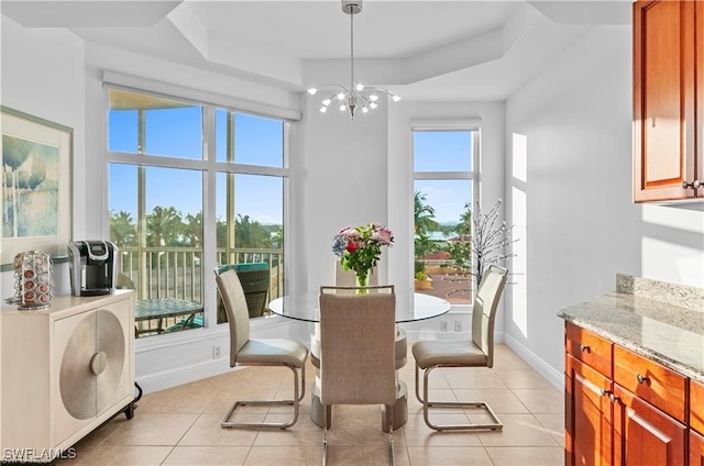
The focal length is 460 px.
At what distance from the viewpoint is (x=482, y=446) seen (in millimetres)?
2730

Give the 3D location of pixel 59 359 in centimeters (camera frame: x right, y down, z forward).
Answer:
(-156, 68, 245)

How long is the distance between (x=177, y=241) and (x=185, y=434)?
5.58 ft

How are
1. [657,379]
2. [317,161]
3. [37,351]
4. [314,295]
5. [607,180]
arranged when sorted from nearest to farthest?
[657,379] → [37,351] → [607,180] → [314,295] → [317,161]

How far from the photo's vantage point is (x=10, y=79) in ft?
8.59

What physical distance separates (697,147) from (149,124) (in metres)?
3.73

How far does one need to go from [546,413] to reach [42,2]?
3956mm

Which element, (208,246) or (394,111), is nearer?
(208,246)

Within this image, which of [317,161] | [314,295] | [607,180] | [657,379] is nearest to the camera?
[657,379]

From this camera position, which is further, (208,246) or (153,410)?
(208,246)

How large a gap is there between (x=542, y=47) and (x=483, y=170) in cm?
165

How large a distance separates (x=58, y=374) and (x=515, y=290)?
3.91m

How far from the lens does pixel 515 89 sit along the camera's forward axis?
4.51 metres

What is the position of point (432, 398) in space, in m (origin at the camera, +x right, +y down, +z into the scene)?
(0.62, 1.26, 3.49)

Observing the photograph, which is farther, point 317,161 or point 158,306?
point 317,161

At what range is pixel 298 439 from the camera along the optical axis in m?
2.84

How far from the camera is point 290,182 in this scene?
4719 mm

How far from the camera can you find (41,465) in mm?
2395

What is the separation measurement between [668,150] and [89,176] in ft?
12.0

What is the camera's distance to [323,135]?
464cm

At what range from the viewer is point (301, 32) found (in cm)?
381

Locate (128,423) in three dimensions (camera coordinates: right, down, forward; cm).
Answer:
(-149, 127, 306)

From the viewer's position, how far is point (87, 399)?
2.67 metres
